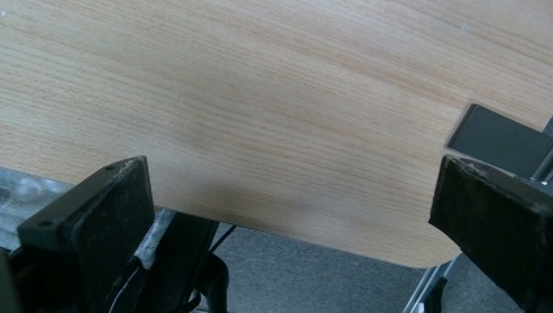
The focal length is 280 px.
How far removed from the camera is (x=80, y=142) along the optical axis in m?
0.115

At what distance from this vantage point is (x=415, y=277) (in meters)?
1.007

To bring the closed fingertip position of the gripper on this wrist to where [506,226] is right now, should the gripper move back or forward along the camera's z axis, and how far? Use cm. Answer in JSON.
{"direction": "back", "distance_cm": 4.7}

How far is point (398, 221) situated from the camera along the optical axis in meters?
0.136

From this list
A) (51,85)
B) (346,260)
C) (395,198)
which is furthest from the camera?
(346,260)

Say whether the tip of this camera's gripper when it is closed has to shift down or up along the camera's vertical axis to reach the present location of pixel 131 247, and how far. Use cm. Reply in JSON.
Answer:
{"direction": "down", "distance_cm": 1.9}

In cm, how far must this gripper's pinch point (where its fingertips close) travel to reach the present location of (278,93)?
3.3

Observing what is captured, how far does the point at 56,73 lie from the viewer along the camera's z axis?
0.106 m

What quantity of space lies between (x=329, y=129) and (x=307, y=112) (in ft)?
0.039

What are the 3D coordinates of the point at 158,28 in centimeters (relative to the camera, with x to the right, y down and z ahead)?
(-4.3, -4.7, 10.3)

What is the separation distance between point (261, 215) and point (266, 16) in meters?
0.083

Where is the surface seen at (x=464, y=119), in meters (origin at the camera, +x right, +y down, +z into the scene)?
(0.080, -0.016, 0.120)

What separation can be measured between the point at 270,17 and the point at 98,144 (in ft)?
0.280

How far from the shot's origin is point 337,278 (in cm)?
98.2

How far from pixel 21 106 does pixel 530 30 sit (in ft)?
0.656

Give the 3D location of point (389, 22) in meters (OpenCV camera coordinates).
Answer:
(0.043, -0.050, 0.107)

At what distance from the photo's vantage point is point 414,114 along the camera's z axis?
0.390ft

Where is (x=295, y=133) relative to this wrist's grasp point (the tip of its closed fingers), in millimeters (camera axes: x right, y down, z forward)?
(-1, -16, 6)

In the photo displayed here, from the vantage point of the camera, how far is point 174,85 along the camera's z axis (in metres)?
0.110

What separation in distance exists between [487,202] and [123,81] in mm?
124

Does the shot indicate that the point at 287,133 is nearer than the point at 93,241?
No

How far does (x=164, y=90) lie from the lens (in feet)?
0.361

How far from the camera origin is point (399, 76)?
0.113m

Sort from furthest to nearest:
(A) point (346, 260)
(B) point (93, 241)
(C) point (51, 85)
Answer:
(A) point (346, 260), (C) point (51, 85), (B) point (93, 241)

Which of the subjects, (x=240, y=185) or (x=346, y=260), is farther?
(x=346, y=260)

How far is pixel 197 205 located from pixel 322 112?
2.68 inches
